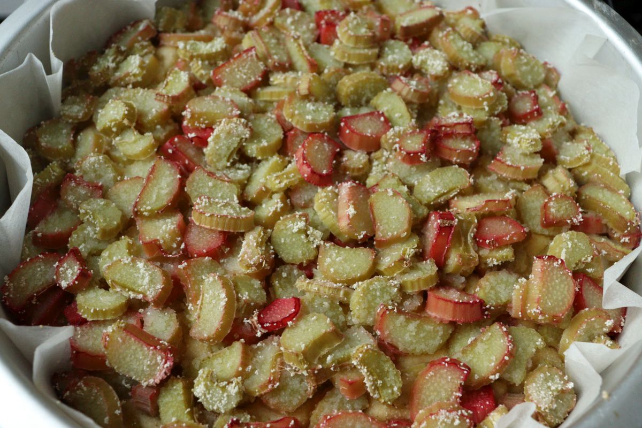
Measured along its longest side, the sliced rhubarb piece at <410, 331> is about 2.6 cm.
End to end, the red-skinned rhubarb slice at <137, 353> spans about 2.6 cm.
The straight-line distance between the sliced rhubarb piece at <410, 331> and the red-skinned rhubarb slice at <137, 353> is 9.5 cm.
